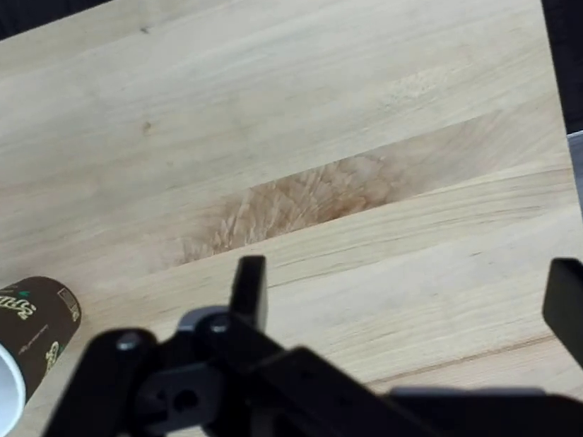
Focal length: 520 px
Q: What's the camera depth reading for the cup at <32, 312> (cm)? Format: JSON
A: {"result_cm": 36.6}
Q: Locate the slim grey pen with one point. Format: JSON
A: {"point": null}
Q: What's the camera's distance to pixel <492, 394> (cm)? Format: JSON
A: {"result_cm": 9.5}
